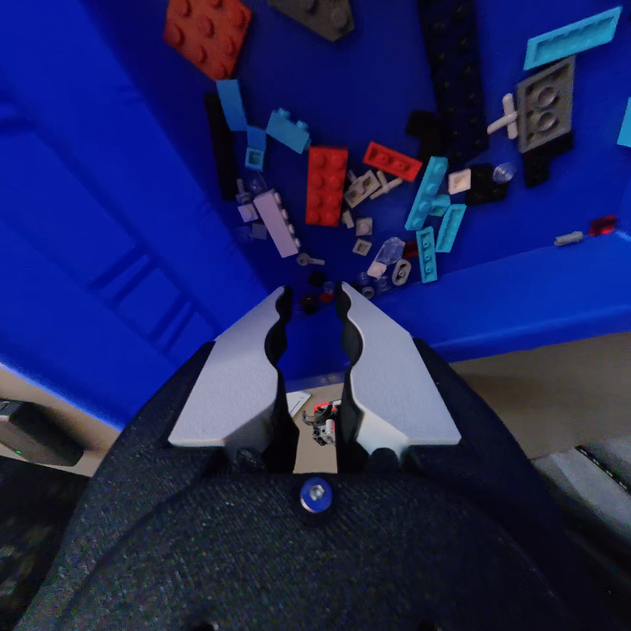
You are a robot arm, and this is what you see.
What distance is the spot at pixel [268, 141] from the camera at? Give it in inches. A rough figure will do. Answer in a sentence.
The spot at pixel [268, 141] is at a depth of 5 inches.
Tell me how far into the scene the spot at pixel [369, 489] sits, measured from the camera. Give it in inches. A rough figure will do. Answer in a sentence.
Looking through the camera, the spot at pixel [369, 489] is about 2 inches away.
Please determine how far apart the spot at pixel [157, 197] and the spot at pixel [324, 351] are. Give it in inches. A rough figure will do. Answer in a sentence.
From the spot at pixel [157, 197] to the spot at pixel [324, 351] it is 4 inches.
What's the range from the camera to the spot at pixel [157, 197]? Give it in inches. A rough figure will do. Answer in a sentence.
The distance between the camera and the spot at pixel [157, 197] comes out to 4 inches.
